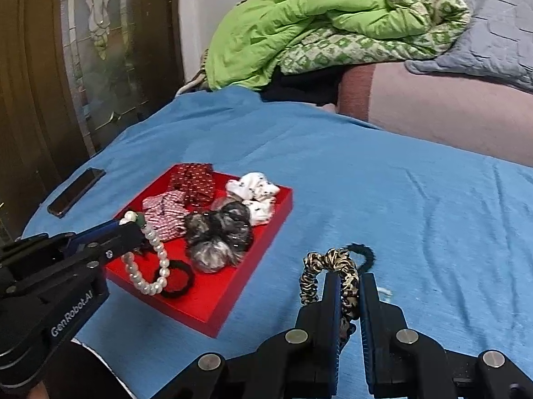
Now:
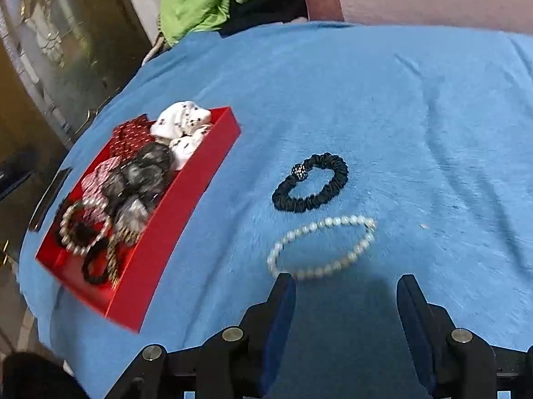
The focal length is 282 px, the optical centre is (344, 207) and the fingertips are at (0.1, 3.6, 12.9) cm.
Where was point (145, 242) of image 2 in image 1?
[238, 276]
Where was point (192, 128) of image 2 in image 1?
[264, 197]
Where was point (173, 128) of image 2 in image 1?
[247, 191]
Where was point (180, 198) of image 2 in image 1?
[257, 250]
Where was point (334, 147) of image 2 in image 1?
[363, 239]
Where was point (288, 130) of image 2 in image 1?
[330, 218]
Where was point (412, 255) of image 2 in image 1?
[409, 312]
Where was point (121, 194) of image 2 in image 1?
[205, 232]
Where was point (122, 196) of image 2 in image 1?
[207, 234]
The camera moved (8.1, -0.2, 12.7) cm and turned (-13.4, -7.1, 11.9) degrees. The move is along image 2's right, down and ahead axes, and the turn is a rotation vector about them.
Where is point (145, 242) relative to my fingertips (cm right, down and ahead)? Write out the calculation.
Match in image 1: (238, 276)
Lens distortion: too large to triangulate
Depth by eye ≈ 17.3 cm
Right of the camera ≈ -15.1 cm
Down from the camera ≈ 2.6 cm
Offset = (right, down, depth) − fingertips = (-15.1, 2.6, 17.3) − (0.1, 3.6, 12.9) = (-15.2, -1.0, 4.4) cm
Would the fingertips close on that exact spot? no
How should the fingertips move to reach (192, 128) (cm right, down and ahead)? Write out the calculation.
Match in image 1: (264, 197)
Lens distortion: too large to triangulate
Depth by eye ≈ 25.1 cm
Right of the camera ≈ -15.7 cm
Down from the camera ≈ -8.2 cm
Offset = (right, down, depth) − fingertips = (-15.7, -8.2, 25.1) − (0.1, 3.6, 12.9) = (-15.8, -11.8, 12.2) cm
Would the fingertips close on that exact spot? no
